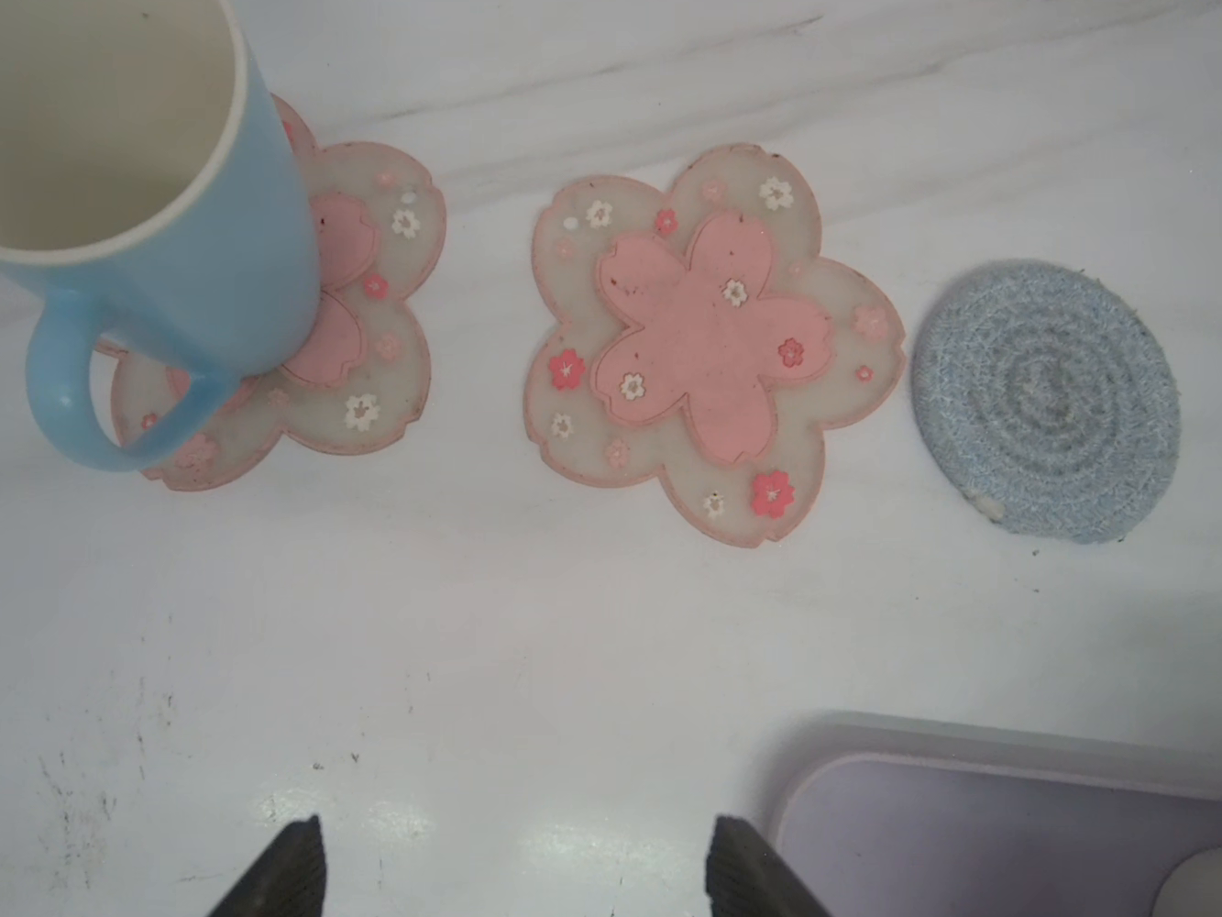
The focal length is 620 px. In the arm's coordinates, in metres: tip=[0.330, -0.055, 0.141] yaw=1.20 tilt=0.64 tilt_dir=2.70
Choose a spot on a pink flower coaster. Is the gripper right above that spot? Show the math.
Pink flower coaster: pixel (382, 393)
Spot straight below the gripper: (503, 721)
Gap right in the image ≈ -0.046 m
Gap up in the image ≈ 0.115 m
Image right, in the arm's axes = (cos(yaw), sin(yaw)) = (cos(1.20), sin(1.20)) = (0.362, 0.932)
Image up, in the arm's axes = (-sin(yaw), cos(yaw)) = (-0.932, 0.362)
Move = gap right * image right + gap up * image up = -0.046 * (0.362, 0.932) + 0.115 * (-0.932, 0.362) = (-0.124, -0.001) m
Target = tip + move = (0.330, -0.055) + (-0.124, -0.001) = (0.206, -0.056) m
Length of the move = sqrt((-0.124)^2 + (-0.001)^2) = 0.124 m
Lined up (within 0.02 m)? 0.124 >= 0.02, so no
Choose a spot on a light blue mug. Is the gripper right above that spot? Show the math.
Light blue mug: pixel (257, 276)
Spot straight below the gripper: (503, 721)
Gap right in the image ≈ -0.070 m
Gap up in the image ≈ 0.125 m
Image right, in the arm's axes = (cos(yaw), sin(yaw)) = (cos(1.20), sin(1.20)) = (0.362, 0.932)
Image up, in the arm's axes = (-sin(yaw), cos(yaw)) = (-0.932, 0.362)
Move = gap right * image right + gap up * image up = -0.070 * (0.362, 0.932) + 0.125 * (-0.932, 0.362) = (-0.142, -0.020) m
Target = tip + move = (0.330, -0.055) + (-0.142, -0.020) = (0.188, -0.075) m
Length of the move = sqrt((-0.142)^2 + (-0.020)^2) = 0.143 m
Lined up (within 0.02 m)? 0.143 >= 0.02, so no
